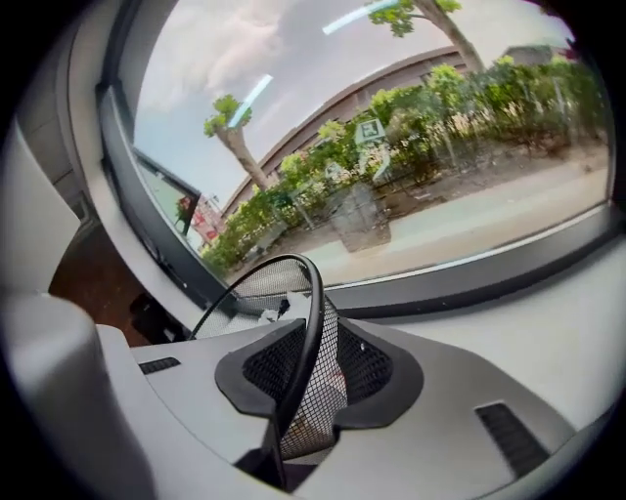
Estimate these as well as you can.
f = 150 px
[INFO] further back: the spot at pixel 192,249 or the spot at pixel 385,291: The spot at pixel 192,249.
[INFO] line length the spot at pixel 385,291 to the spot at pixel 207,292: 87 centimetres.
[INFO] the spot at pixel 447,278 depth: 24 centimetres.
